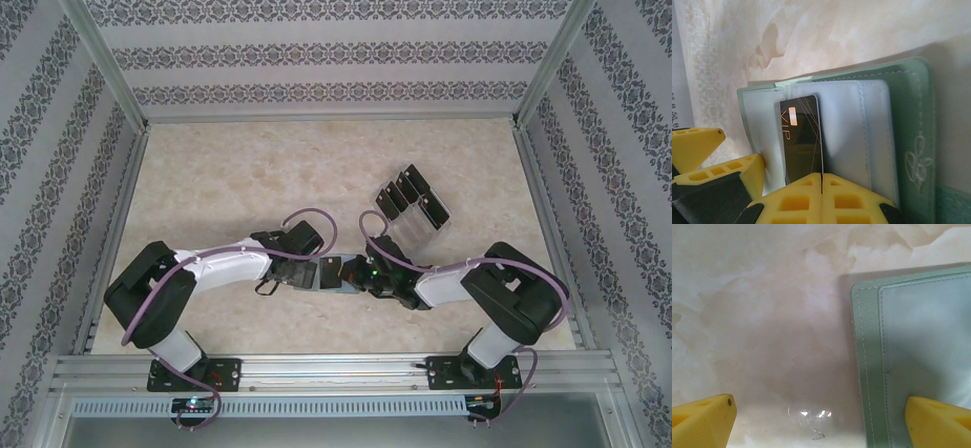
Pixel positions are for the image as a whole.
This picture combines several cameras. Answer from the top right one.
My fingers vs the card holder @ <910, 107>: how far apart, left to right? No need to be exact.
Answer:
3 cm right.
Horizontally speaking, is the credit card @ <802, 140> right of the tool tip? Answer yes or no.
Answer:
No.
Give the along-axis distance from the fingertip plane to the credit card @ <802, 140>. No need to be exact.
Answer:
2 cm.
